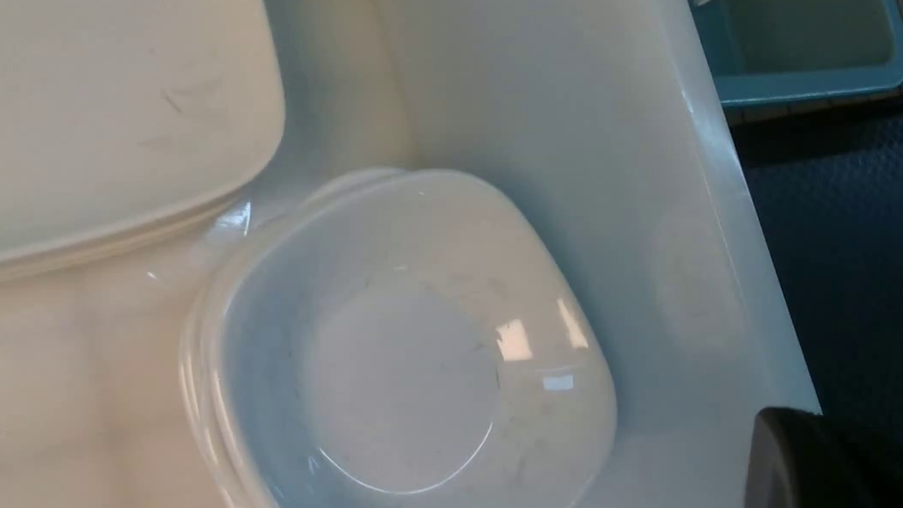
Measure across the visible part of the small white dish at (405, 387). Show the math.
Real span ≈ 13.0 cm
Edge pixels: (218, 481), (574, 298)
Apparent span = √((574 - 218)² + (481 - 298)²) = 400 px
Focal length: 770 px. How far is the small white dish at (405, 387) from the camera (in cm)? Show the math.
Depth = focal length · real span / apparent span = 770 · 13.0 / 400 = 25.0 cm
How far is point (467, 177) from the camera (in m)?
0.27
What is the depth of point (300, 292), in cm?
24.2
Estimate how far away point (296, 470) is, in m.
0.23
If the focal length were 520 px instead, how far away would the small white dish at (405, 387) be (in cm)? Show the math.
Depth = focal length · real span / apparent span = 520 · 13.0 / 400 = 16.9 cm
